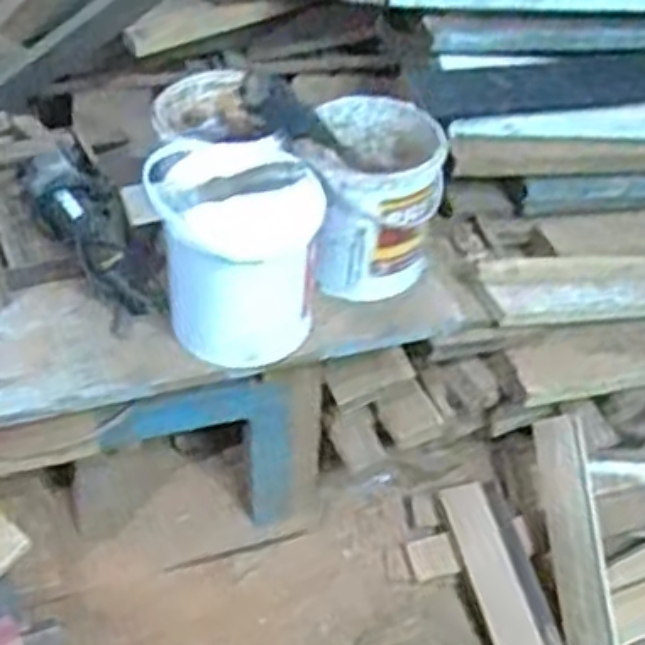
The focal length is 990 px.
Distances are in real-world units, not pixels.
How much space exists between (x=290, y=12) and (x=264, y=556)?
0.890 metres

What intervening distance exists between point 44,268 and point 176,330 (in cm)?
21.1

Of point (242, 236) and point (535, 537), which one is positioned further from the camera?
point (535, 537)

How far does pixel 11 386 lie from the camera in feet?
3.770

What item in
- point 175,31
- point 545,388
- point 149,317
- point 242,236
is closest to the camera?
point 242,236

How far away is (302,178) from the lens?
109.0 centimetres

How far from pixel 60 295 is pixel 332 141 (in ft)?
1.295

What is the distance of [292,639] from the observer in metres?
1.519

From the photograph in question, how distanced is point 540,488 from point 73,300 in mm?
844

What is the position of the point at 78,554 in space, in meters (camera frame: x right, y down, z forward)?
(-0.371, 0.353, 1.473)

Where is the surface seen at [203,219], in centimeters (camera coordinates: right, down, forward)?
(-13.1, -11.4, 109.1)

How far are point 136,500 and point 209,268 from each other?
0.569 meters

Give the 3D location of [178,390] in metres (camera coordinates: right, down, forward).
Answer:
(-0.180, 0.085, 1.228)

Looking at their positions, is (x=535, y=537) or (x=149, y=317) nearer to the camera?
(x=149, y=317)

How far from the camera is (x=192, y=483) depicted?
1.566 m

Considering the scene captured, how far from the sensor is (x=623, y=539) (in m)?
1.686

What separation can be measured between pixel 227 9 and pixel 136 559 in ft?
2.932

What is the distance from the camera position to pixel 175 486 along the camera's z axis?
1.558m

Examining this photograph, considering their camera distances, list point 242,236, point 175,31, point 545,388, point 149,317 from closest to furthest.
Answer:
point 242,236 → point 149,317 → point 545,388 → point 175,31

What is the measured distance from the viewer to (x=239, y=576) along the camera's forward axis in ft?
5.076

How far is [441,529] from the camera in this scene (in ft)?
5.405

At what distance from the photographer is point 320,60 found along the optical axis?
1.712 m

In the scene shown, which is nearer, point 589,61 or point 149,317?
point 149,317
